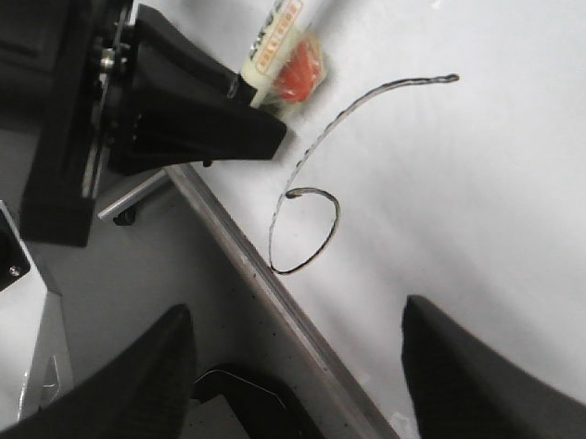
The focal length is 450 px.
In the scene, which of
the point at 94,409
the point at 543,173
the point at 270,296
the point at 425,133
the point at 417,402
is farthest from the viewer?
the point at 270,296

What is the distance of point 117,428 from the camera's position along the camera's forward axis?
0.07 metres

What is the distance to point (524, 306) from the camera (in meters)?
0.17

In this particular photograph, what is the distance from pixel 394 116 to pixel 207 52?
0.435 feet

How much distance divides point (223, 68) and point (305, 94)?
0.128 feet

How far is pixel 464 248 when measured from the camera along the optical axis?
7.11 inches

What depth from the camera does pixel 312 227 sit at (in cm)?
23.5

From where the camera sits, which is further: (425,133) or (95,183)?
(425,133)

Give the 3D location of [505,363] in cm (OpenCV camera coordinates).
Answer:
(3.8, 2.6, 8.3)

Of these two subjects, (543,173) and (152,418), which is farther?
(543,173)

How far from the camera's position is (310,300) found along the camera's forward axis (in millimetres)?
246

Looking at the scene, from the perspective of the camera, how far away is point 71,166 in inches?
5.92

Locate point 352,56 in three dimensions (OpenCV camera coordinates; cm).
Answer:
(2.6, -7.2, 19.9)

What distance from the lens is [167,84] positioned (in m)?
0.18

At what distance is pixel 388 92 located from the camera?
0.623ft

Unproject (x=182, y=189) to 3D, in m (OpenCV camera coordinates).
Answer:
(-0.073, -0.020, 0.302)

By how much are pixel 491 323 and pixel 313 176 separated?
0.10 m

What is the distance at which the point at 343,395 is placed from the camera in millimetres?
235

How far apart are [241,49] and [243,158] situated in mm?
68

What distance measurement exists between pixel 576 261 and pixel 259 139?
0.450 feet

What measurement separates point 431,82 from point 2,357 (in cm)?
39.5

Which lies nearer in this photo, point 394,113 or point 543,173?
point 543,173

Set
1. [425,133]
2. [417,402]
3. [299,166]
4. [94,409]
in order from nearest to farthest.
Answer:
[94,409]
[417,402]
[425,133]
[299,166]
